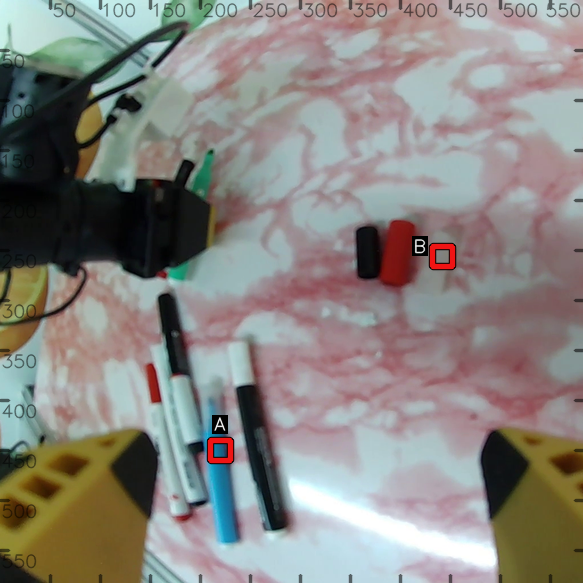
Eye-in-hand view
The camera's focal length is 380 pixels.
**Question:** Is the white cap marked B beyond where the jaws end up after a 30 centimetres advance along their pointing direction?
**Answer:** No

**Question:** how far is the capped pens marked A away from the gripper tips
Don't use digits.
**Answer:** Nineteen centimetres

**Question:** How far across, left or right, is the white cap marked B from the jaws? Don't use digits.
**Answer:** Right seven centimetres

